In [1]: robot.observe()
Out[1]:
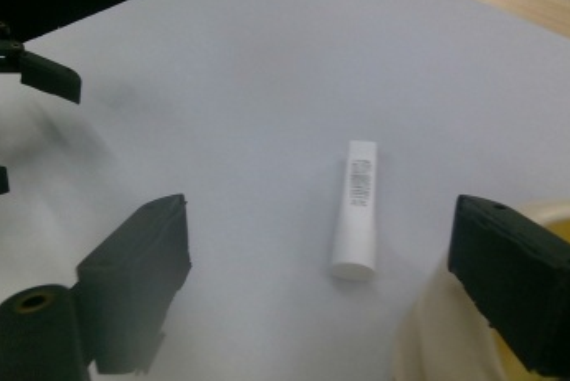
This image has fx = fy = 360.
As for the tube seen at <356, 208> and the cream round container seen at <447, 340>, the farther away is the tube.
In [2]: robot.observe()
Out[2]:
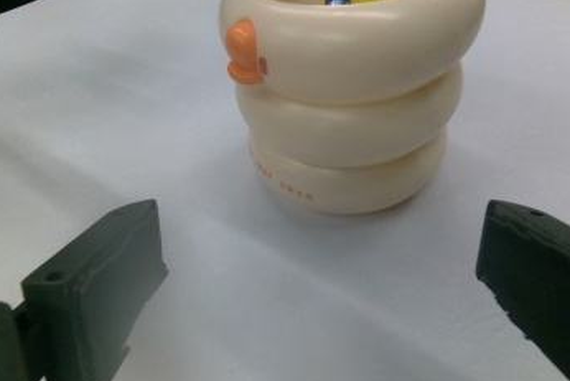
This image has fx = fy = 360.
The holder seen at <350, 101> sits 12.6 cm from the camera.
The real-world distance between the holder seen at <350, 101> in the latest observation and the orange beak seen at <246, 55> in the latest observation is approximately 3.9 cm.
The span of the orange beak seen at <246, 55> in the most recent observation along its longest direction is 2.0 cm.
